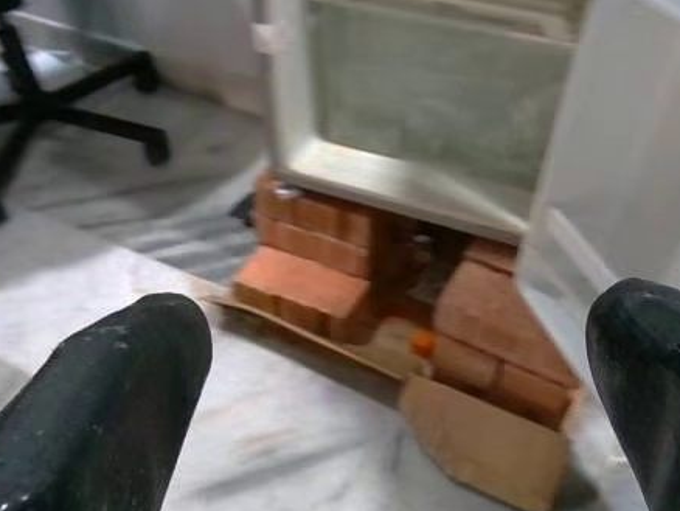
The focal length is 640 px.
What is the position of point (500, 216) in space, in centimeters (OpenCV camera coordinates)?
(22.0, -5.2, 85.4)

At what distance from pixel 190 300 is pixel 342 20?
2.623 ft

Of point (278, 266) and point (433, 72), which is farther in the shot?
point (278, 266)

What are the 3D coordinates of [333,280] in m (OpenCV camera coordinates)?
(-0.010, 0.041, 1.002)

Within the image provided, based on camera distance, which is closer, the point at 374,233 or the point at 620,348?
the point at 620,348

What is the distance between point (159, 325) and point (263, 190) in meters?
0.92

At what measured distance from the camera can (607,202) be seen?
57.3 cm

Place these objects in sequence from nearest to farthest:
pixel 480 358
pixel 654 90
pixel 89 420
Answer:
pixel 89 420, pixel 654 90, pixel 480 358

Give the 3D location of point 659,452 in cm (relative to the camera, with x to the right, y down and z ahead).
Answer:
(4.0, 2.5, 7.6)

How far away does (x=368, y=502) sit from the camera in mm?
813

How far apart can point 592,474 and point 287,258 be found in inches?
22.26

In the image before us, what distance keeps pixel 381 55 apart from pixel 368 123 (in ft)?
0.35

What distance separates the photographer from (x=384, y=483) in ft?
2.72

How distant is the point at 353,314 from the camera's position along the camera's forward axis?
0.97 m

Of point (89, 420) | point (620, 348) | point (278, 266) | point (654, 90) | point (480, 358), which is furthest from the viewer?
point (278, 266)

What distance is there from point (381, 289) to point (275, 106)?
348mm

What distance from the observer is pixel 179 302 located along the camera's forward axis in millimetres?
98

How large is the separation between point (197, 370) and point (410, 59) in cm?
79.9

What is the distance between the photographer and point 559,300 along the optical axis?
2.108 feet

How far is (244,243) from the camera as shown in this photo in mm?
1171

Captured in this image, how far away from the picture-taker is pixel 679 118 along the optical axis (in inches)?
19.27

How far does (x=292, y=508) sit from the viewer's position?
0.81m
